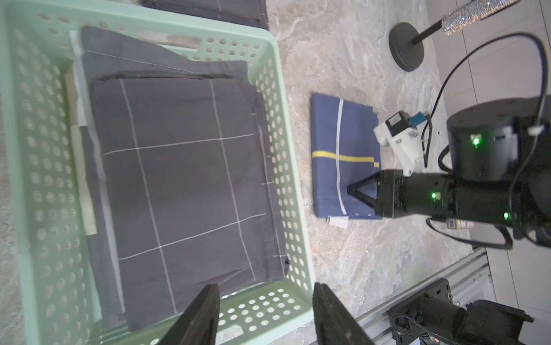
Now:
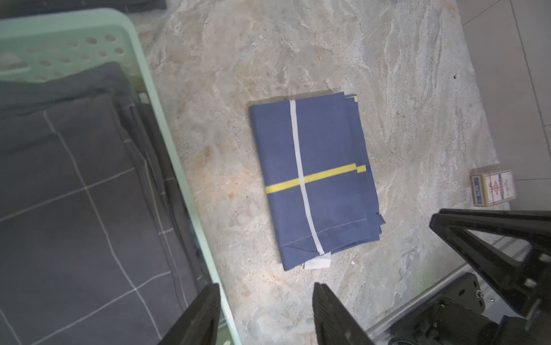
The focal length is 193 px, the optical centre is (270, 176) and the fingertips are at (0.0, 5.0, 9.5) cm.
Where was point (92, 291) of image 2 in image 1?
[212, 216]
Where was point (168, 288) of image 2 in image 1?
[262, 226]
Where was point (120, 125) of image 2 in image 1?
[254, 103]
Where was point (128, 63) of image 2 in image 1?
[250, 64]
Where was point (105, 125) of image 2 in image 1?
[244, 100]
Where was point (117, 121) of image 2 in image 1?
[253, 100]
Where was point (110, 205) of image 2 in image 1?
[236, 155]
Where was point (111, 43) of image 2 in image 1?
[254, 49]
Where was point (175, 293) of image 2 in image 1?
[270, 229]
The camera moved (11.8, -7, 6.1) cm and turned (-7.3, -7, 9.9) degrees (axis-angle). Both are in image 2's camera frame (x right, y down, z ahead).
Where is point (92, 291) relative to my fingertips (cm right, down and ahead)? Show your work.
Same point in image 1: (212, 216)
Lens distortion: small
Without the rotation = (212, 216) rotated by (7.3, 7, -9.9) degrees = (243, 197)
Disparity in x = 243 − 92 = 151 px
Pixels from centre = 243 − 270 = -27 px
Depth = (focal length × move right − pixels from centre × move ahead) / disparity = (193 × 11.8 − (-27) × 6.1) / 151 = (2277.4 − (-164.7)) / 151 = 2442.1 / 151 = 16.2 cm
Right of the camera ≈ -15.0 cm
Down from the camera ≈ 9.1 cm
From the fingertips = (right, down, depth) − fingertips = (-15.0, 9.1, 16.2) − (0.0, 5.0, 9.5) = (-15.0, 4.1, 6.7) cm
If I closed now, would that point be between the fingertips? no
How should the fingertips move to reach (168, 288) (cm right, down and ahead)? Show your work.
Same point in image 1: (262, 226)
Lens distortion: small
Without the rotation = (262, 226) rotated by (7.3, 7, -9.9) degrees = (292, 199)
Disparity in x = 292 − 168 = 124 px
Pixels from centre = 292 − 270 = 22 px
Depth = (focal length × move right − pixels from centre × move ahead) / disparity = (193 × 11.8 − 22 × 6.1) / 124 = (2277.4 − 134.2) / 124 = 2143.2 / 124 = 17.3 cm
Right of the camera ≈ -9.1 cm
Down from the camera ≈ 9.3 cm
From the fingertips = (right, down, depth) − fingertips = (-9.1, 9.3, 17.3) − (0.0, 5.0, 9.5) = (-9.1, 4.3, 7.8) cm
If I closed now, would that point be between the fingertips? no
